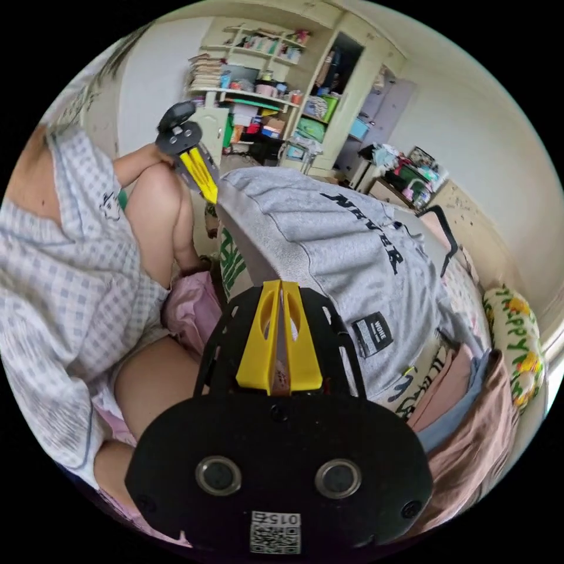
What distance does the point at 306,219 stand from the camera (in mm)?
329

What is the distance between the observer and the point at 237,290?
1.221ft

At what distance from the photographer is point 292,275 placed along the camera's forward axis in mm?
258

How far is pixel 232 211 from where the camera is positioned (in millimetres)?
346

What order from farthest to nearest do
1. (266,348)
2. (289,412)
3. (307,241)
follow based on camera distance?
(307,241) > (266,348) > (289,412)

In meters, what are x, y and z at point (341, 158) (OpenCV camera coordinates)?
(1.055, -2.234, 2.303)

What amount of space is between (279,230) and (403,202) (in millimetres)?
1972

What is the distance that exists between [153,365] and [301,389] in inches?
12.11

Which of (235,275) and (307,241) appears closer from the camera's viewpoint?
(307,241)

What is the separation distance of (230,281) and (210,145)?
1949mm

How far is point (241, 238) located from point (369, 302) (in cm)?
27.3

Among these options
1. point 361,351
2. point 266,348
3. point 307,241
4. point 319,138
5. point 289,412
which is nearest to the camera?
point 289,412

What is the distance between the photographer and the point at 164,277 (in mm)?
440

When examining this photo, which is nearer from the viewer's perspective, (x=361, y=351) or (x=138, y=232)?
(x=361, y=351)

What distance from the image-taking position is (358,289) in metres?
0.255

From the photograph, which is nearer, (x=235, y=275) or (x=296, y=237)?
(x=296, y=237)

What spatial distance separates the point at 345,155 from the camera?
7.384 feet

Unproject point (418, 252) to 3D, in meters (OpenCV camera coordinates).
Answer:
(0.539, -0.129, 0.514)

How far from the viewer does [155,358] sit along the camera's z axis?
242mm

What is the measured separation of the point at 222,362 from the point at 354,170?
2.984 metres

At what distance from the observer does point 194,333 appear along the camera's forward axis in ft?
1.317

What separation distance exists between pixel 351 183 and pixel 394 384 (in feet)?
8.283

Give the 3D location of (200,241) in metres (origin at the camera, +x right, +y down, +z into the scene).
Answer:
(-0.446, -0.242, 0.834)
